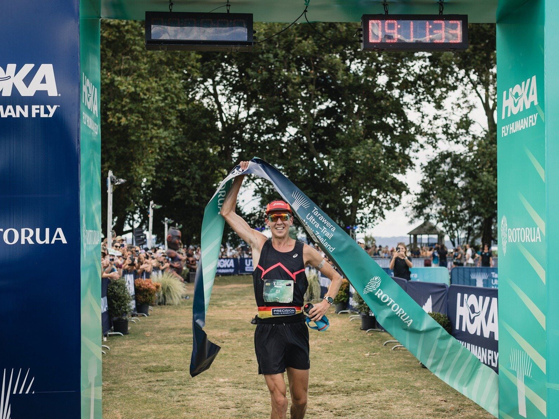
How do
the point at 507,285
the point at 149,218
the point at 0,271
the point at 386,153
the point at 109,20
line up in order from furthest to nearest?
the point at 149,218 → the point at 386,153 → the point at 109,20 → the point at 507,285 → the point at 0,271

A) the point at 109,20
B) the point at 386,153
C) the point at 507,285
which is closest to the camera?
the point at 507,285

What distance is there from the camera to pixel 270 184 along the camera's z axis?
31.8 metres

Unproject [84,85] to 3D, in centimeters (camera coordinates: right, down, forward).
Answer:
(-182, -116, 610)

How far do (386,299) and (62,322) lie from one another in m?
3.17

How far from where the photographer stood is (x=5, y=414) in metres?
5.58

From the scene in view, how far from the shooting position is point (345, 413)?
8037 millimetres

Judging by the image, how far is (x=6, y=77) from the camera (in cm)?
560

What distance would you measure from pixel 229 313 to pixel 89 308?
44.6 feet

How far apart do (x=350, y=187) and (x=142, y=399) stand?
2187 cm

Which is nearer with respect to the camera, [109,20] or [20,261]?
[20,261]

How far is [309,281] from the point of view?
21.7 meters

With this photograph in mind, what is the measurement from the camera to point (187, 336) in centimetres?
1521

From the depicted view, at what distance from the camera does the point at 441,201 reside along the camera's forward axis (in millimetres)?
32082

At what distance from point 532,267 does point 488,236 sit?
31.1 metres

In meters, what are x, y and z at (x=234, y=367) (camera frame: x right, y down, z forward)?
(-0.78, 2.73, 11.25)

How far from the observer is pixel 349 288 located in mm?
19458

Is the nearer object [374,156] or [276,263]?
[276,263]

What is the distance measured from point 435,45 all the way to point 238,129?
95.0ft

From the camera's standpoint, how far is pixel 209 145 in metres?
36.4

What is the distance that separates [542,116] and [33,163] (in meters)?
4.60

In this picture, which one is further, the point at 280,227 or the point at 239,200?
the point at 239,200

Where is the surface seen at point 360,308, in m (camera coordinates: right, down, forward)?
(2.07, 2.53, 16.63)
